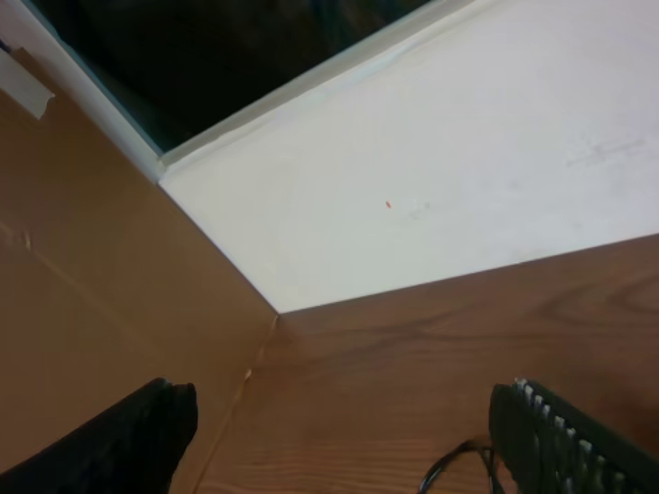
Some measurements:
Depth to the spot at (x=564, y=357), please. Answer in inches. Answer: The camera is 20.1 in from the spot at (x=564, y=357).
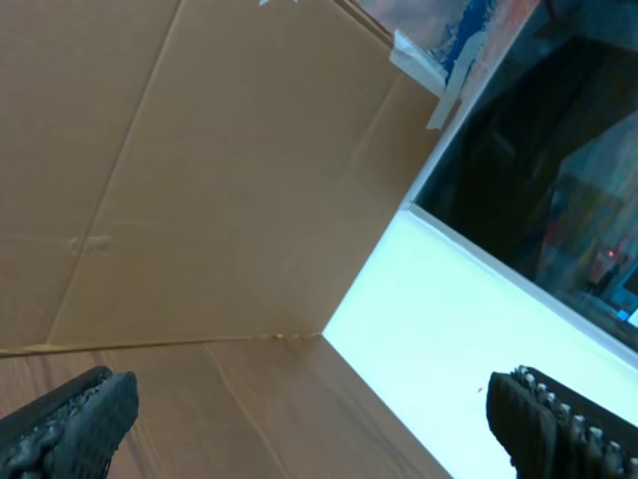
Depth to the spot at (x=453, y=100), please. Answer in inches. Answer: The camera is 33.9 in from the spot at (x=453, y=100).
